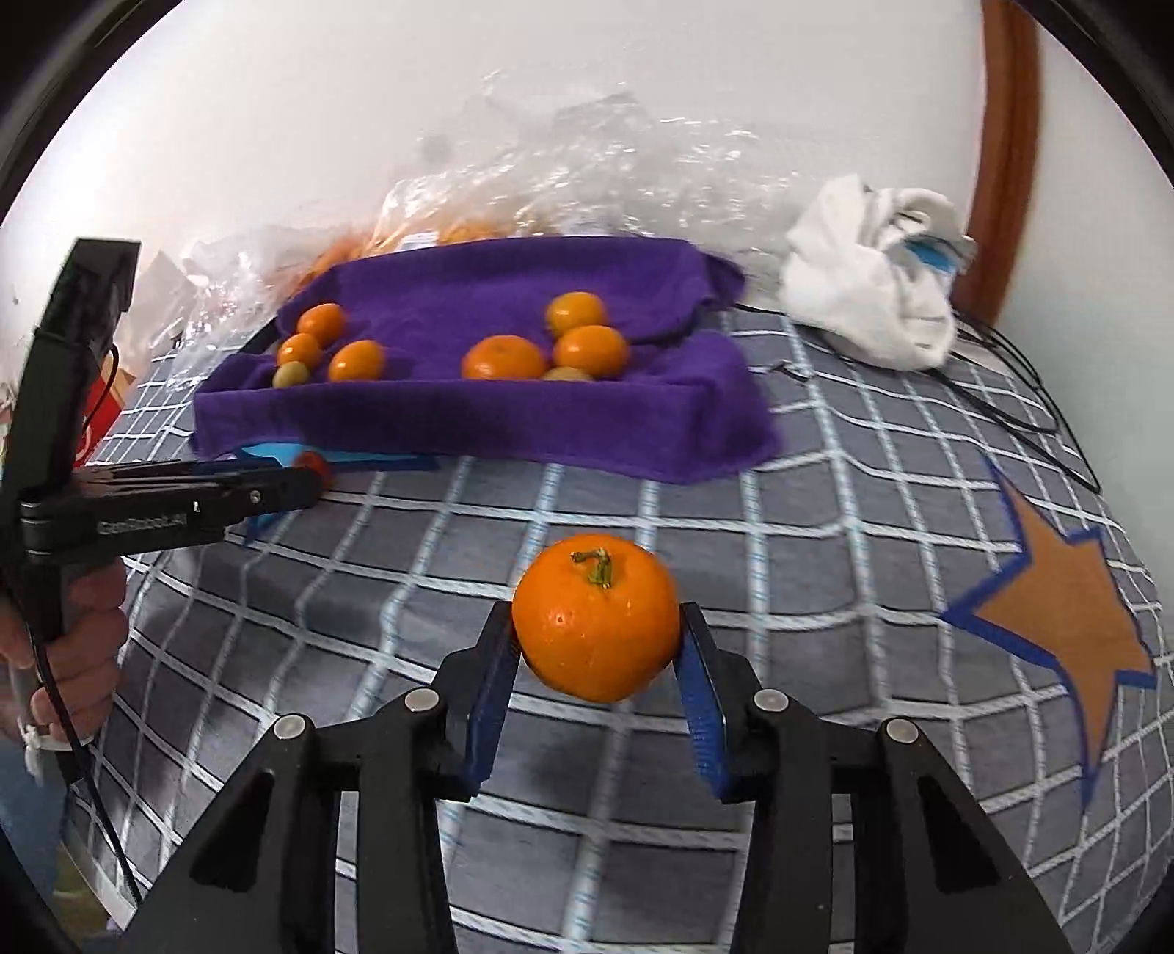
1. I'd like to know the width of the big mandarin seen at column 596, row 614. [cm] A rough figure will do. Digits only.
4
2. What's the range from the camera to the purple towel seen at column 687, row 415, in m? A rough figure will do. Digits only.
0.18
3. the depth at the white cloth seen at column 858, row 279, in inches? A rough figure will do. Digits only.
9
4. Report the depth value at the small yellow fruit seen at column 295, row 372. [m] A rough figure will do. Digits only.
0.24
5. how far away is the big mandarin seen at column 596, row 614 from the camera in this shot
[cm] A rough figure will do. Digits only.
10
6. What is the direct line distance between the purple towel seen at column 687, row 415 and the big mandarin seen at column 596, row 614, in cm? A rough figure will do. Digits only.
11
